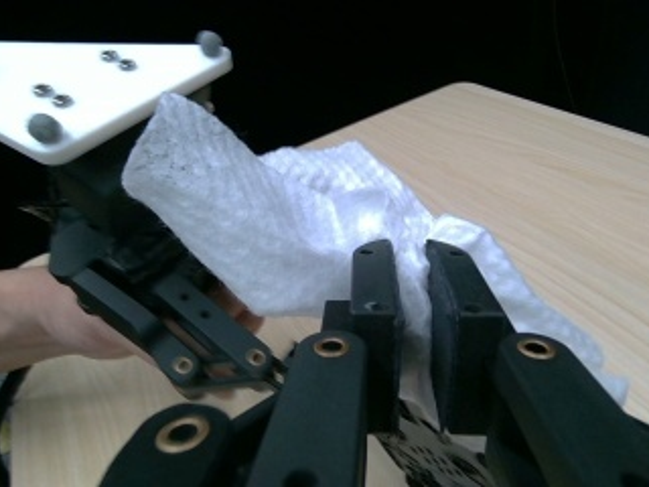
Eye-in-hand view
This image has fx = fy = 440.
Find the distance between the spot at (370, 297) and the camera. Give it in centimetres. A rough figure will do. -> 8 centimetres
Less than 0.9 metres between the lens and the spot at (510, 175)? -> Yep
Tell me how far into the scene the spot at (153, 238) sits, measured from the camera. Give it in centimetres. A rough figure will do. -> 16 centimetres
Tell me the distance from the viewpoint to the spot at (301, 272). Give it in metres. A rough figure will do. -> 0.09 metres
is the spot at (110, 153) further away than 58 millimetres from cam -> Yep
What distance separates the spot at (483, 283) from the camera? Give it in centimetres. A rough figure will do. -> 8 centimetres
